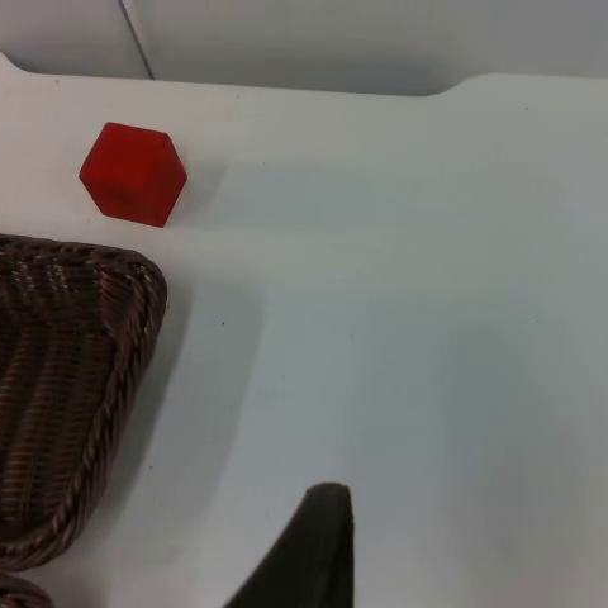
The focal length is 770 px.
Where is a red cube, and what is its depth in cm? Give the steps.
Position in the image: (134, 176)
Opposite edges: (84, 163), (184, 184)
Span in pixels = √((184 - 84)² + (184 - 163)²) = 102 px
Real span ≈ 7.1 cm
Depth = focal length × real span / span in pixels = 770 × 7.1 / 102 = 53.6 cm
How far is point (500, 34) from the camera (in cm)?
59.0
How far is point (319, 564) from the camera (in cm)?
8.9
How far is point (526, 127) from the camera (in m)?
0.594
